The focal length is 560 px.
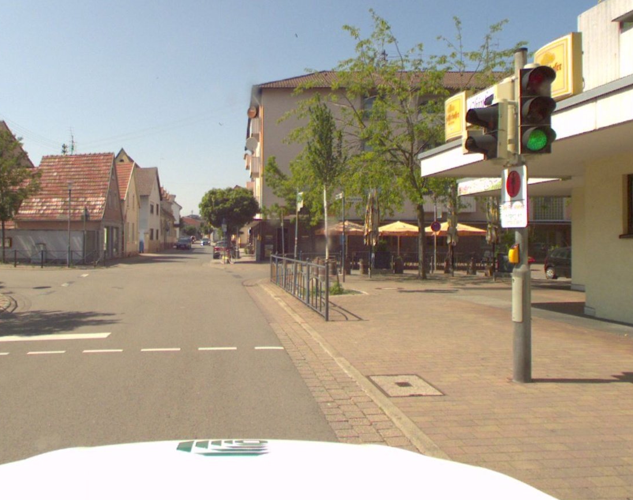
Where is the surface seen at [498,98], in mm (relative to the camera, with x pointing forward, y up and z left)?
(6176, 1552, -1785)

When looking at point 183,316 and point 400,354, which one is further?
point 183,316

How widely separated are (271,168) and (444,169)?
23703mm

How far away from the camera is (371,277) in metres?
21.1

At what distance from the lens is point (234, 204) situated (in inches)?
1416

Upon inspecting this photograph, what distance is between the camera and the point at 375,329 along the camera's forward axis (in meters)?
8.88

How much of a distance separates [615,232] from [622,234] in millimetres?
217

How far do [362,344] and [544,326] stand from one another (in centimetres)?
312

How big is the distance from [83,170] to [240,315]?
31288 millimetres

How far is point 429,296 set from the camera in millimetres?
13771

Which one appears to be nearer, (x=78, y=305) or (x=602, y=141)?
(x=602, y=141)

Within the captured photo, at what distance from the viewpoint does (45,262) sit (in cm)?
3074

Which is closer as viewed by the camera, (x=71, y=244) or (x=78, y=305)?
(x=78, y=305)

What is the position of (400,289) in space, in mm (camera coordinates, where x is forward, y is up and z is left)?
(15174, -1006, -1971)

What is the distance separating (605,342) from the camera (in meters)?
7.98

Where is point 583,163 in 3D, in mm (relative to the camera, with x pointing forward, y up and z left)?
(11063, 1552, -4597)

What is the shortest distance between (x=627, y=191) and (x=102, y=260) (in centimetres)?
3143

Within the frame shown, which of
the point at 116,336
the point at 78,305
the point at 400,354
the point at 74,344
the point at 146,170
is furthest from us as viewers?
the point at 146,170

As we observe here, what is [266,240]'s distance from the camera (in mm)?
39411

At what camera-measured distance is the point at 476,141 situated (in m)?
5.83

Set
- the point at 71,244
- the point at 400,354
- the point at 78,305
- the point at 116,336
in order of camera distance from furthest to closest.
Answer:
the point at 71,244 → the point at 78,305 → the point at 116,336 → the point at 400,354

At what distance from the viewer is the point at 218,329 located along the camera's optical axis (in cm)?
891

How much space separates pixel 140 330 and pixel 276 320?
2.46m
